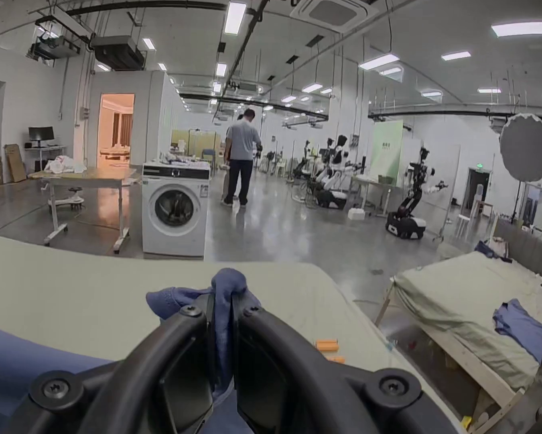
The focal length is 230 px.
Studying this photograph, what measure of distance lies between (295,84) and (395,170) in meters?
5.496

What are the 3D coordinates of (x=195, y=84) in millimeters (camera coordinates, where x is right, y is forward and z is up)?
(-2738, 7372, 5084)

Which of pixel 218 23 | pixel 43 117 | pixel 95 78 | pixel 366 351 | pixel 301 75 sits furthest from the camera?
pixel 301 75

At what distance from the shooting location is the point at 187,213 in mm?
2011

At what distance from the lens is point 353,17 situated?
240.3cm

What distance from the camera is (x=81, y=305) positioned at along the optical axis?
20.02 inches

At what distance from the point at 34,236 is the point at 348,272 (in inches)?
133.42

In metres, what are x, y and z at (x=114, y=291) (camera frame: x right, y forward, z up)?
(-0.520, 0.626, -0.271)

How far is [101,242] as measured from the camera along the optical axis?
186.7 cm

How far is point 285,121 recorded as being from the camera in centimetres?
768.4

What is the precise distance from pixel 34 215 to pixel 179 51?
7.895 metres

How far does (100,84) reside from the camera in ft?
15.122

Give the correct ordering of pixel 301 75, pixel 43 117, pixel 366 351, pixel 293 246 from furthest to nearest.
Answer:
pixel 301 75 > pixel 43 117 > pixel 293 246 > pixel 366 351

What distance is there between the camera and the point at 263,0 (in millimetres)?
2629

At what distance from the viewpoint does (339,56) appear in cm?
590.3

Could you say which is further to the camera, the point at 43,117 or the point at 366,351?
the point at 43,117

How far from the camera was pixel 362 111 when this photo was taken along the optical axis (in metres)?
6.433

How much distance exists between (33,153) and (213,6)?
5471 millimetres

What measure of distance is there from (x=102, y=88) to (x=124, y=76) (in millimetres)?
788

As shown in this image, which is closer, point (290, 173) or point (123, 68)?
point (123, 68)

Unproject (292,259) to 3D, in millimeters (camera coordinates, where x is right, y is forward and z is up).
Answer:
(235, 2396, -452)

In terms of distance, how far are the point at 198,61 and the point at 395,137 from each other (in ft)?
24.221

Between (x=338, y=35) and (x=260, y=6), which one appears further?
(x=338, y=35)
